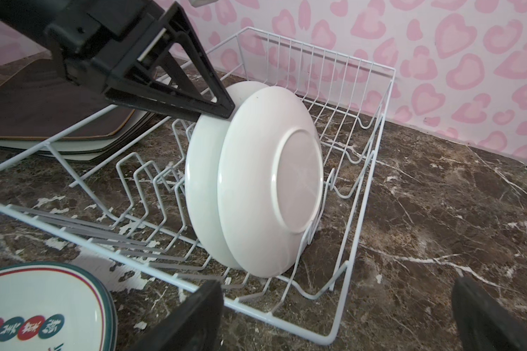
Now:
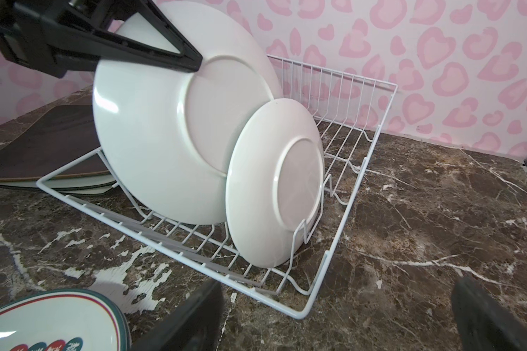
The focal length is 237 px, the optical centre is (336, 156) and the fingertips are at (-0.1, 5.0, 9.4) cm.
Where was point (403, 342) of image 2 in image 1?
[401, 339]
